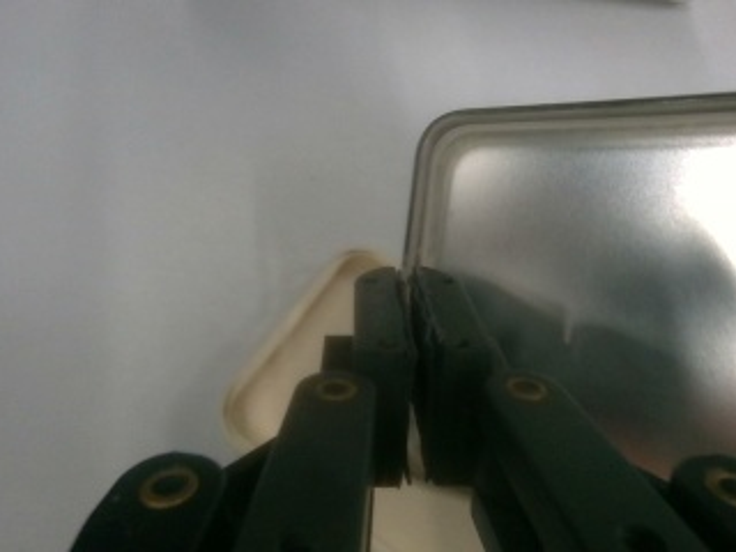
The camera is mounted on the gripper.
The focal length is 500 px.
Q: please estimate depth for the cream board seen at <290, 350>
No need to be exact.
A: 7in
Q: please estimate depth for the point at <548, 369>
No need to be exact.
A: 4in
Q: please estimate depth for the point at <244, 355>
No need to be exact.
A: 7in
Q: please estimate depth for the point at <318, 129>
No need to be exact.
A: 8in
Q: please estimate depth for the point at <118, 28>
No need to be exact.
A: 8in
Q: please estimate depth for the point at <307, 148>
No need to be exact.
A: 8in
